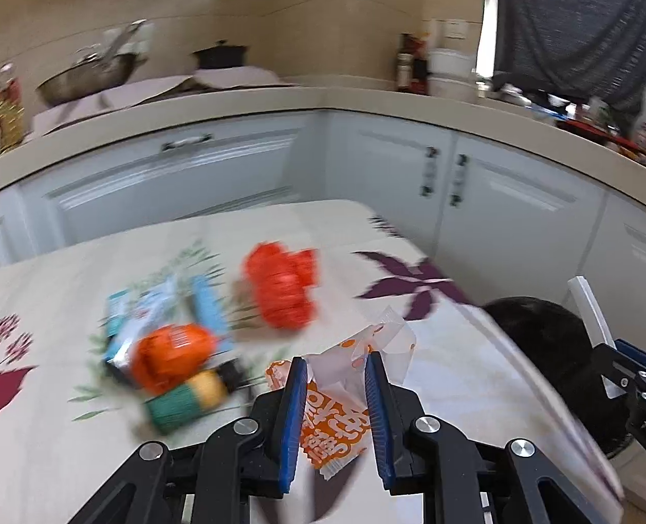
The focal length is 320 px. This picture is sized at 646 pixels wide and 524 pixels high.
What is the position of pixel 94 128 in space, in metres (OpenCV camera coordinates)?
(-0.444, -0.271, 0.453)

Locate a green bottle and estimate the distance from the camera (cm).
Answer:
(182,401), 15.8 cm

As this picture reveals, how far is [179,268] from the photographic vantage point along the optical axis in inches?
12.47

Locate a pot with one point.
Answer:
(221,54)

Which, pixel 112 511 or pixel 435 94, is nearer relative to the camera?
pixel 112 511

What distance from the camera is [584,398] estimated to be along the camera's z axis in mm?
303

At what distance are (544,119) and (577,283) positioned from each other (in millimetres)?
954

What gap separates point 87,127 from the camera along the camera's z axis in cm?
44.2

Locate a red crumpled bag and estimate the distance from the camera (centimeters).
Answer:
[282, 285], 23.1 centimeters

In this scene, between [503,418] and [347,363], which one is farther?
[503,418]

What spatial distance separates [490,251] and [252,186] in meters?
0.599

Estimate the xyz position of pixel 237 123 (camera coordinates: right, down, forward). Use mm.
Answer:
(-204, -333, 685)

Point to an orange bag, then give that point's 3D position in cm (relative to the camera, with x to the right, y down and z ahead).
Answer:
[172,357], at (-9.4, 5.7, 17.3)

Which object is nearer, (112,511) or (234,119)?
(112,511)

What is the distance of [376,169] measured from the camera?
0.786 metres

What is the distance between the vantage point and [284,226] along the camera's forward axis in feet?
1.322

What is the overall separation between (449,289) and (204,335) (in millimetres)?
224

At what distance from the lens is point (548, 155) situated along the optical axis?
436 millimetres

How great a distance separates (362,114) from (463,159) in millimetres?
299

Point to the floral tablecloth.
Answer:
(23,354)

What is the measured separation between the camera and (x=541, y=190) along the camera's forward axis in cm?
48.7

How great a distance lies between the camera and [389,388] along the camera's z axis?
0.092m

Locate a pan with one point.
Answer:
(85, 80)
